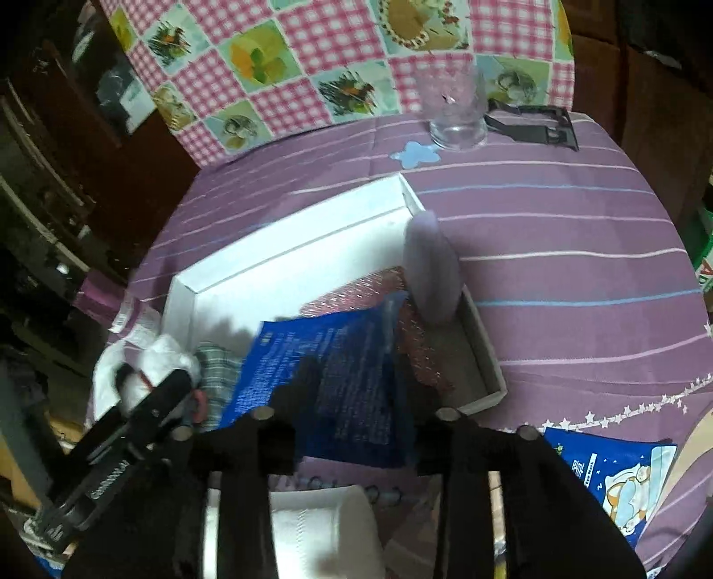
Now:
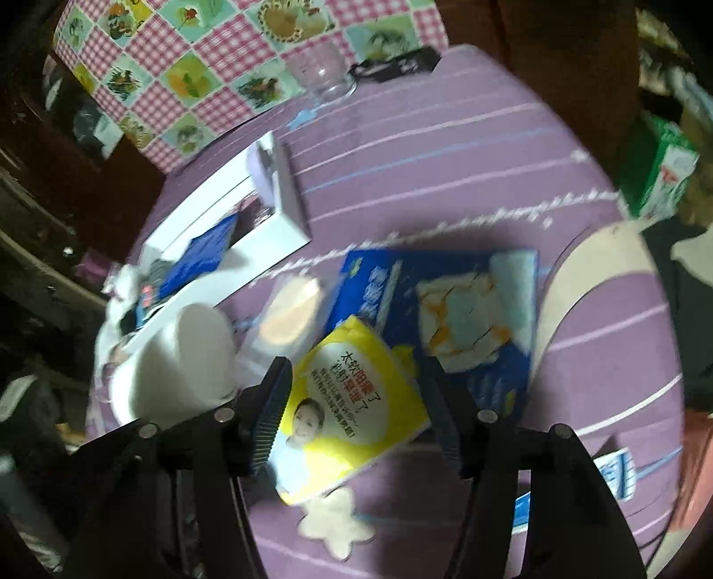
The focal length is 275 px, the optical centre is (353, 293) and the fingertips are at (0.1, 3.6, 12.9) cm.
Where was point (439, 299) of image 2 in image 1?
[617, 491]
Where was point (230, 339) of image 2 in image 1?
[372, 516]
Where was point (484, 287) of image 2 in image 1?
[643, 477]
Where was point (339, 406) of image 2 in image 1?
out of view
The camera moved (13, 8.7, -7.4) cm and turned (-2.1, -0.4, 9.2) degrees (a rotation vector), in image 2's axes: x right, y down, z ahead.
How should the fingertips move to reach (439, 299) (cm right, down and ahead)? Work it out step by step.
Same point in image 1: (617, 491)
Lens distortion: too large to triangulate
Depth by eye: about 14.5 cm
Right of the camera: about 4.7 cm
Down from the camera: about 0.3 cm
Offset = (right, down, depth) - fingertips = (4.7, 0.3, 14.5) - (0.1, 3.6, 12.9) = (4.6, -3.3, 1.6) cm
Between the fingers? no
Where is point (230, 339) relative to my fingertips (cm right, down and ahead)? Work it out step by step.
Same point in image 1: (372, 516)
Lens distortion: too large to triangulate
Depth by eye: about 20.0 cm
Right of the camera: about -9.8 cm
Down from the camera: about 3.6 cm
Offset = (right, down, depth) - fingertips = (-9.8, 3.6, 20.0) - (0.1, 3.6, 12.9) = (-9.9, 0.0, 7.1) cm
Between the fingers? no
